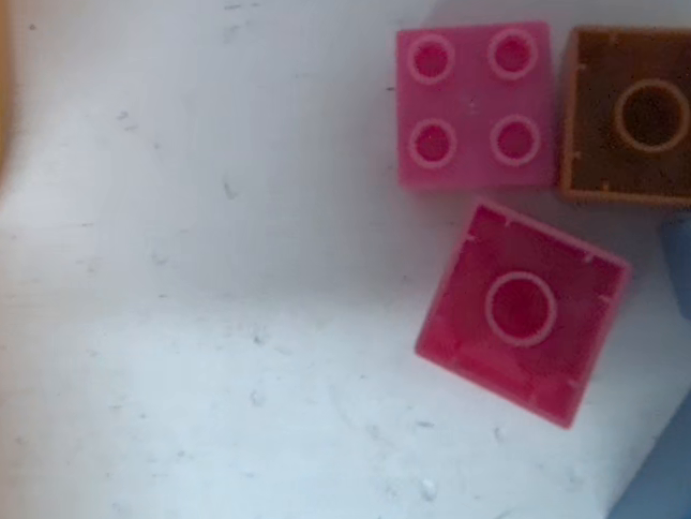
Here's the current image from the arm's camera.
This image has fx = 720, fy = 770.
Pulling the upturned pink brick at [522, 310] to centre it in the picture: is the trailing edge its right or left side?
Right.
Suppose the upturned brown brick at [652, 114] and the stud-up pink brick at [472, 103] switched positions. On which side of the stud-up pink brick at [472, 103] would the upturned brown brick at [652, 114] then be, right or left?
Left.
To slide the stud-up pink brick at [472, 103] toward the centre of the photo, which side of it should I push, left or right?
Right.
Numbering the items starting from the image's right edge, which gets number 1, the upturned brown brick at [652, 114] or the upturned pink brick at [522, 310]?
The upturned brown brick.
